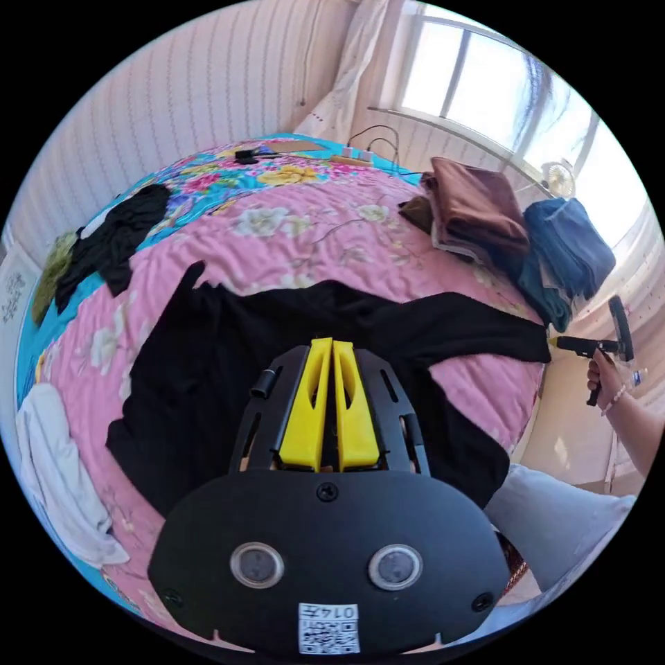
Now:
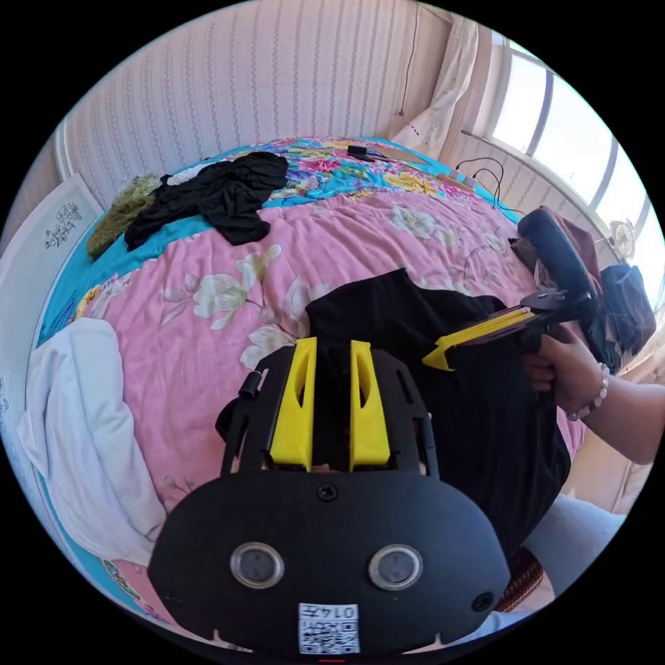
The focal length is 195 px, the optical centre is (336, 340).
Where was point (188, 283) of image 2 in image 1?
[87, 341]
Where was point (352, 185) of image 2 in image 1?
[221, 198]
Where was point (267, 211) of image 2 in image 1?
[137, 255]
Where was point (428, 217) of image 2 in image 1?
[281, 210]
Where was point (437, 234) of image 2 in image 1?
[283, 227]
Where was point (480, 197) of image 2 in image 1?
[377, 168]
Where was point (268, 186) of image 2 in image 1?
[148, 224]
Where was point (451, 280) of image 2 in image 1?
[292, 273]
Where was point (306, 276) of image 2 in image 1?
[151, 315]
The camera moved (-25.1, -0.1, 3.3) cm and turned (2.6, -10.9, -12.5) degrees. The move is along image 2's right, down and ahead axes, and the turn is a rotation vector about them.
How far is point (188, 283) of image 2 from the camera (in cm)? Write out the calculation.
Match in image 1: (87, 341)
Lens distortion: too large to triangulate
Estimated depth ~ 30.2 cm
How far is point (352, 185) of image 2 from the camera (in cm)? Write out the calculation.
Match in image 1: (221, 198)
Lens distortion: too large to triangulate
Estimated depth ~ 57.7 cm
